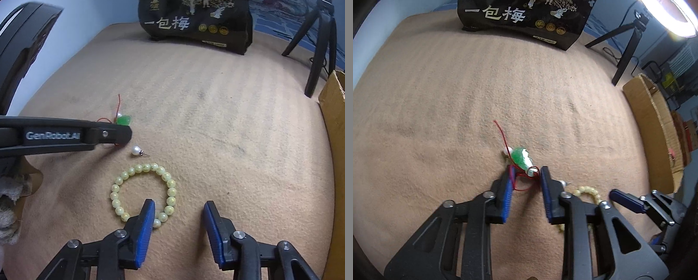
The distance of the pearl stud at <136, 150> from the spot at <209, 35> is about 24.6 centimeters.
Comparing the spot at <209, 35> and the pearl stud at <136, 150>, the smaller distance from the camera belongs to the pearl stud at <136, 150>.
Measured point to point, the spot at <238, 30> and the spot at <71, 201> are 34.2 centimeters apart.
